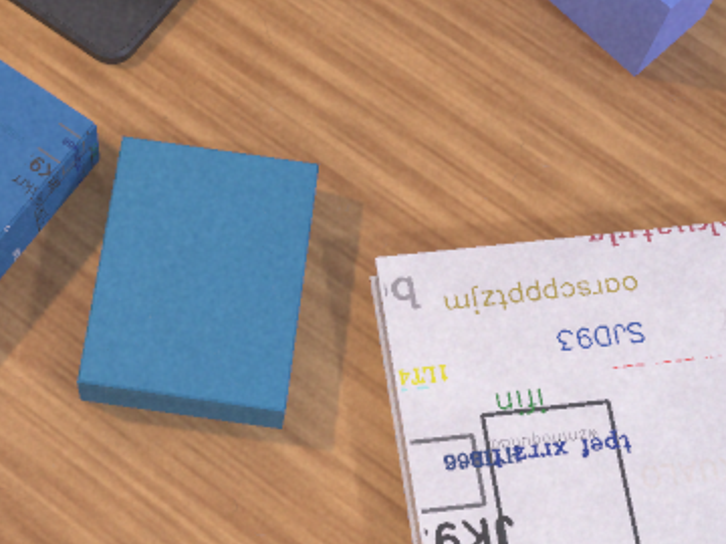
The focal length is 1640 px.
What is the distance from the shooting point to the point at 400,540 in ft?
1.866

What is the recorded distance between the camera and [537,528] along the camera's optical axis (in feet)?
1.823

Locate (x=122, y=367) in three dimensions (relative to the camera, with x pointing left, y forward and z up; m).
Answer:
(0.082, 0.558, -0.033)

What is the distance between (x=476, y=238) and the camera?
0.614m

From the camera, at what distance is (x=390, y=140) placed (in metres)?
0.626

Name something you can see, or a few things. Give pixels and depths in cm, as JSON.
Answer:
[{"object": "box", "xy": [198, 283], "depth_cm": 57.2}]

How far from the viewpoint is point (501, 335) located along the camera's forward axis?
0.580 meters

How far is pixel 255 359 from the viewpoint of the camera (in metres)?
0.564

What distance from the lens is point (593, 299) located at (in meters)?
0.589

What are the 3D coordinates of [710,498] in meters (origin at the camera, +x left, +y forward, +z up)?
(-0.118, 0.566, -0.077)

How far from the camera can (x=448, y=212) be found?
0.617m
